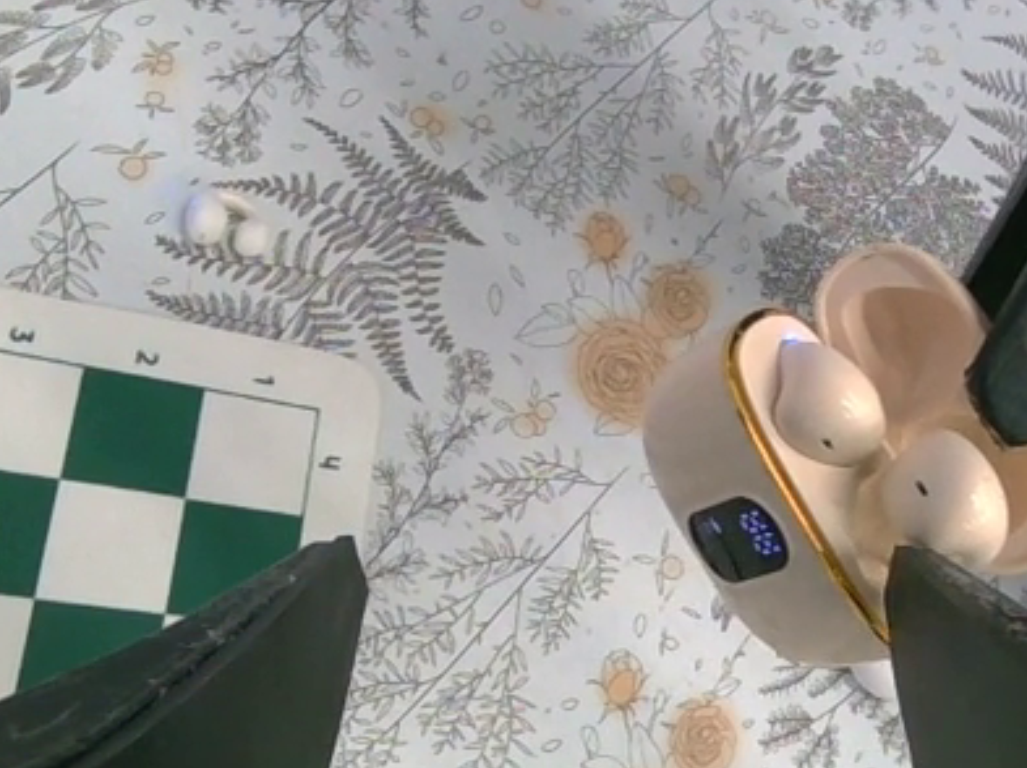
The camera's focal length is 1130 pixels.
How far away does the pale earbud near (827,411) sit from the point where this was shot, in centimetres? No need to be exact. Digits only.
15

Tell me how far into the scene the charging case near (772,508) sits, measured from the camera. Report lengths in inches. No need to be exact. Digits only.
6

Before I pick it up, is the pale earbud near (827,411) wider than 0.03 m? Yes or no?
No

